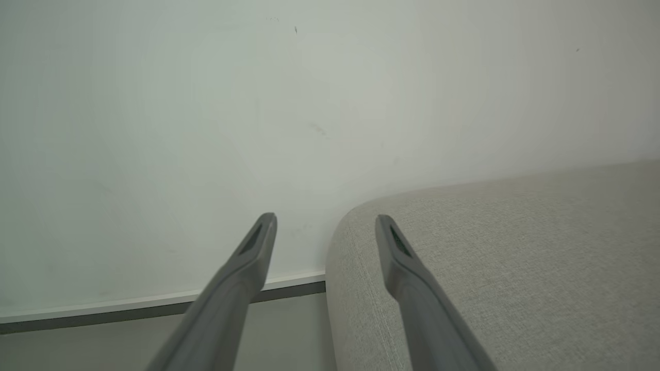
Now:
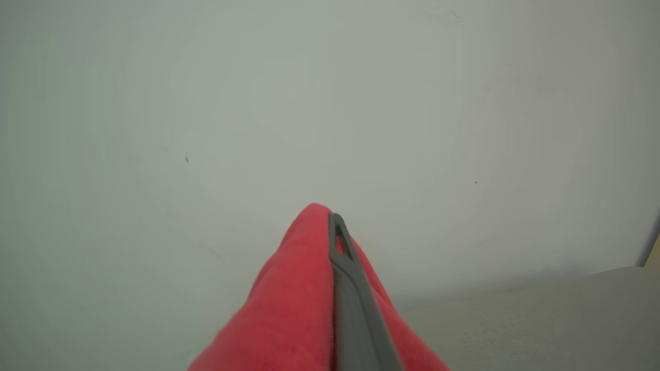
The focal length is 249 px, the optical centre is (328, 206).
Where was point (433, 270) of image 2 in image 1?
[501, 146]
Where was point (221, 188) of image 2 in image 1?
[307, 59]
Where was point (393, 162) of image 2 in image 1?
[470, 22]
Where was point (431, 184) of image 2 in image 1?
[507, 48]
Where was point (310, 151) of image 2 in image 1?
[389, 13]
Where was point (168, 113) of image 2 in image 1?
out of view
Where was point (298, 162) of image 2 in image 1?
[378, 26]
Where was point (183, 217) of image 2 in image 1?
[273, 91]
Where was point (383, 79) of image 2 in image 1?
out of view
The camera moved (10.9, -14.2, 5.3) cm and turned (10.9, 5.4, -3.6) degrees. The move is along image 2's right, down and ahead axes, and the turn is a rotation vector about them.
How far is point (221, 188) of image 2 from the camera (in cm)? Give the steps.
Match in image 1: (307, 59)
Lens distortion: small
With the camera's turn undone = (307, 59) rotated by (-10.9, -5.4, 3.6) degrees = (293, 114)
Shift in y = 114 - 188 = -74 px
Pixels from centre = 114 - 206 = -92 px
Depth = (focal length · move down - pixels from centre · move ahead) / shift = (249 · (-14.2) - (-92) · 5.3) / (-74) = (-3535.8 - (-487.6)) / (-74) = -3048.2 / (-74) = 41.2 cm
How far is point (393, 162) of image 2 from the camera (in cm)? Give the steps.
Match in image 1: (470, 22)
Lens distortion: too large to triangulate
Depth ≈ 43.9 cm
